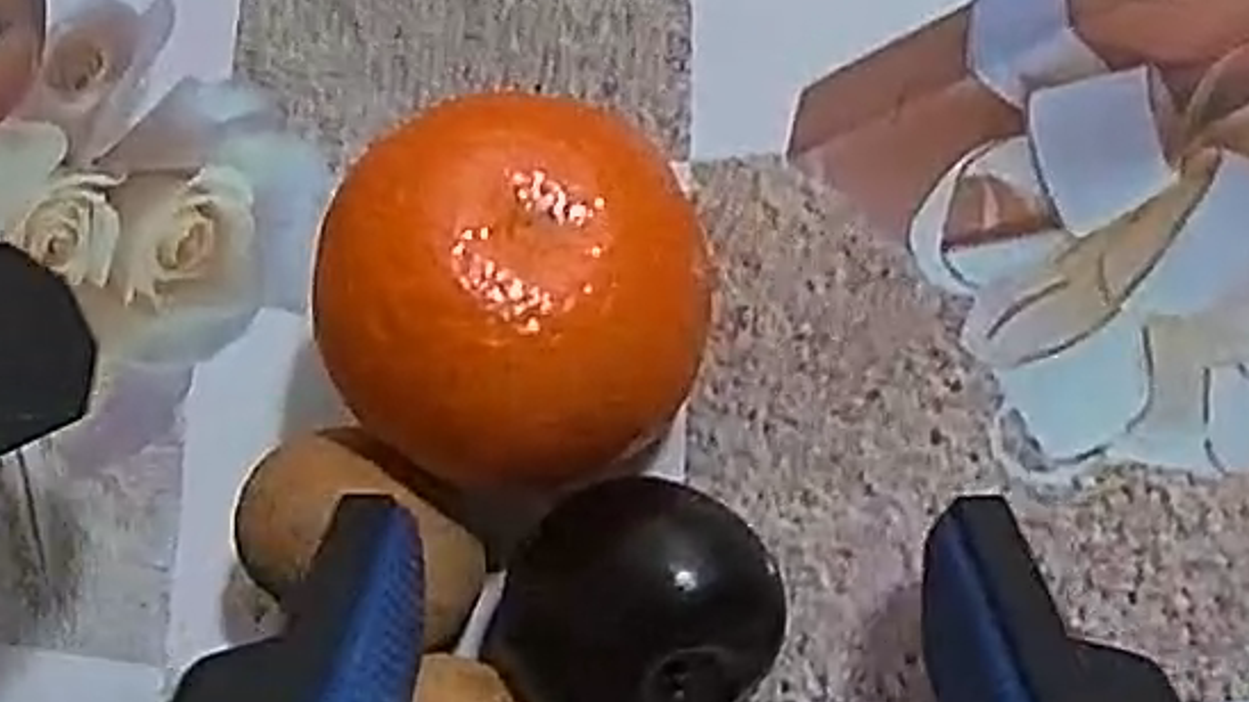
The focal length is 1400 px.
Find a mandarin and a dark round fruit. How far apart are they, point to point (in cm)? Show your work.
Mandarin: at (507, 267), depth ≈ 12.8 cm
Dark round fruit: at (646, 607), depth ≈ 12.4 cm
Gap in the image plane ≈ 3.4 cm
Depth gap = 12.8 - 12.4 = 0.4 cm
Total distance = √(gap in the image plane² + depth gap²) = √(3.4² + 0.4²) = 3.4 cm
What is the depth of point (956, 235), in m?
0.148
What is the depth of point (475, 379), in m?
0.127
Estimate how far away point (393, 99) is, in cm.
17.7
